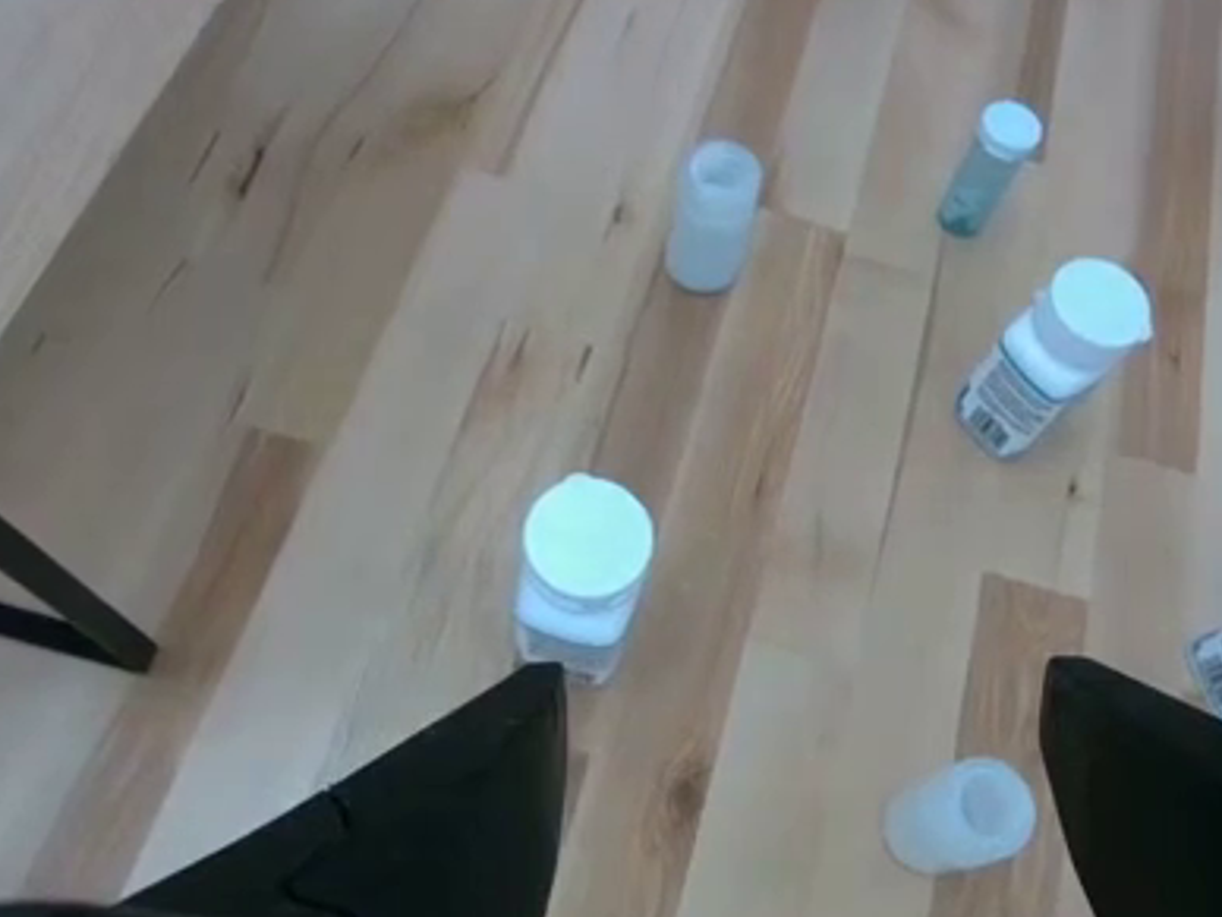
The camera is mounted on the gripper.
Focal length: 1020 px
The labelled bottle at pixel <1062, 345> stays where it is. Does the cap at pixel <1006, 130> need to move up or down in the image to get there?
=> Down.
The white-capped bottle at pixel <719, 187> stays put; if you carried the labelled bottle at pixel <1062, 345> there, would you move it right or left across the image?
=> Left.
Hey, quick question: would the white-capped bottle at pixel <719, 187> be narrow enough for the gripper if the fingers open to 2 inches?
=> Yes.
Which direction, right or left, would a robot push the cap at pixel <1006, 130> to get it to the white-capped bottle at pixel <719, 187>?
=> Left.
